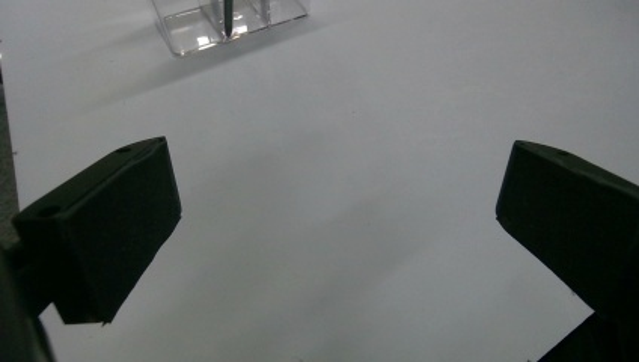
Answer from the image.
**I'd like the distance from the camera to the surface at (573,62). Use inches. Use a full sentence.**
From where the picture was taken, the surface at (573,62) is about 11.1 inches away.

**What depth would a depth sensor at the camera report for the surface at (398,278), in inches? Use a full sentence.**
From where the picture was taken, the surface at (398,278) is about 7.0 inches away.

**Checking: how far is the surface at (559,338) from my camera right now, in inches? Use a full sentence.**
From the look of it, the surface at (559,338) is 6.5 inches from the camera.

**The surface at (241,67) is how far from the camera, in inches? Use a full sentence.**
The surface at (241,67) has a depth from the camera of 10.2 inches.

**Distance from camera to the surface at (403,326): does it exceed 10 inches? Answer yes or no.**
no

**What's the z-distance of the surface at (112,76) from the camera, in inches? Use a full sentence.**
The scene depth at the surface at (112,76) is 9.7 inches.

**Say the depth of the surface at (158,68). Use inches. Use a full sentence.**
In camera coordinates, the surface at (158,68) has a depth of 9.9 inches.

